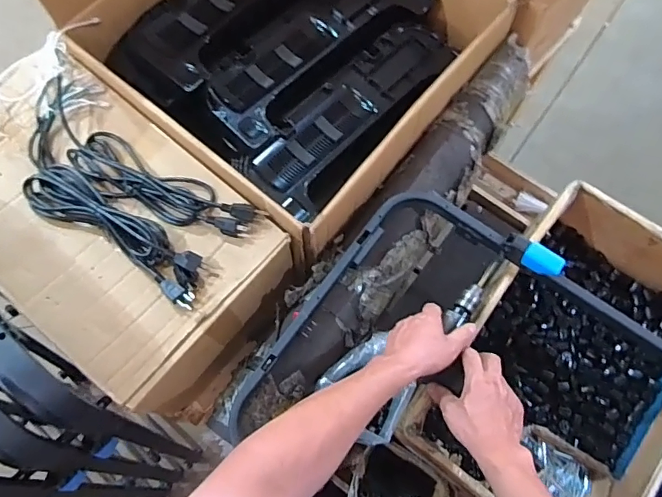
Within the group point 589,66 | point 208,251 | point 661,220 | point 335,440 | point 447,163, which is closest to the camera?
point 335,440

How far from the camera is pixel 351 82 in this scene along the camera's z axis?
908mm

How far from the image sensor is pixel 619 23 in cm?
204.0

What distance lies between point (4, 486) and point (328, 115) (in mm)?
745

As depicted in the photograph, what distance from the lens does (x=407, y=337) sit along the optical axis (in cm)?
64.8

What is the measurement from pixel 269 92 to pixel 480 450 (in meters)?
0.68

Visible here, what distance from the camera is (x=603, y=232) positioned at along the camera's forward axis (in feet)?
2.82

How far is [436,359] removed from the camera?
63.5 centimetres

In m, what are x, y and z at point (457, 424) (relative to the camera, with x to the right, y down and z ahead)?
(0.169, 0.235, 0.617)

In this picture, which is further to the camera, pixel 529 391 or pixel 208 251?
pixel 529 391

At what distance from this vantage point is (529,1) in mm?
864

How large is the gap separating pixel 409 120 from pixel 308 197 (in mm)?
210

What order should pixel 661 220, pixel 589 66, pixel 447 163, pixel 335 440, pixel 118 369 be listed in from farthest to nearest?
pixel 589 66 > pixel 661 220 > pixel 447 163 > pixel 118 369 > pixel 335 440

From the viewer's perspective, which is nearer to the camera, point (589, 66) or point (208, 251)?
point (208, 251)

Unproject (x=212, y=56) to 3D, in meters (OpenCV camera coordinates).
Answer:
(-0.206, -0.332, 0.861)

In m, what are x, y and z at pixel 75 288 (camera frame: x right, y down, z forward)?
(-0.375, 0.060, 0.704)

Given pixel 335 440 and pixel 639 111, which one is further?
pixel 639 111

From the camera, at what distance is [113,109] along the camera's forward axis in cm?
80.0

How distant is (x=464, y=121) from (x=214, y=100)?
1.429 ft

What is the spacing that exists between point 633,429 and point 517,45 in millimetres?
710

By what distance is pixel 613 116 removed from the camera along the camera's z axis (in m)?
1.79

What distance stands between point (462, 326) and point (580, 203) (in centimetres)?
34.3

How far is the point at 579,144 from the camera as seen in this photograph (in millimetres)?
1801
